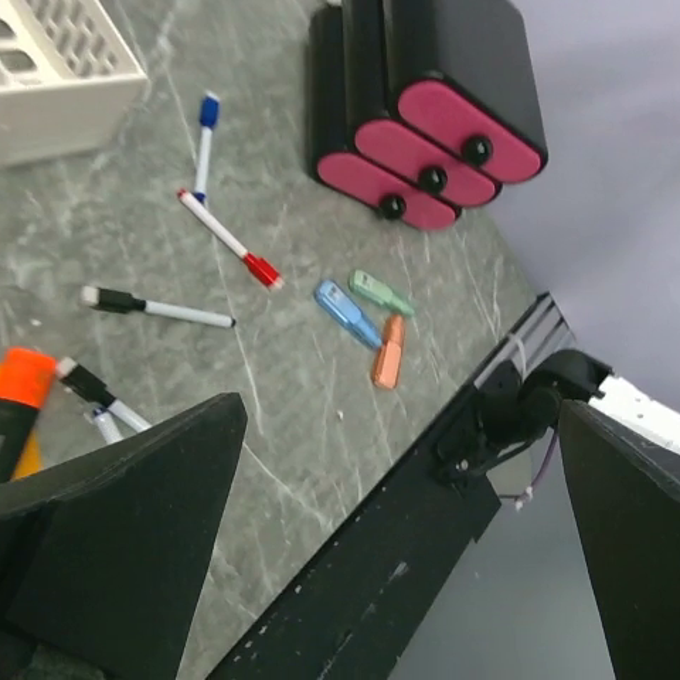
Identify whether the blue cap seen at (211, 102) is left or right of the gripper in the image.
The side of the gripper that the blue cap seen at (211, 102) is on is the left.
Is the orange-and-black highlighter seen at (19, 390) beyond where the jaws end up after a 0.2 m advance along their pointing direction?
No
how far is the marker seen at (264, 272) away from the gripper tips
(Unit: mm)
The distance separating the marker seen at (264, 272) from the fingertips is 363 mm.
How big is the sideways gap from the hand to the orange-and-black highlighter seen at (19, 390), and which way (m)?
For the fingers to line up with the orange-and-black highlighter seen at (19, 390), the hand should shift 0.232 m left.
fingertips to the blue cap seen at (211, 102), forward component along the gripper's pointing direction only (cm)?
The remaining forward travel before the fingers are even with the blue cap seen at (211, 102) is 39.2 cm.
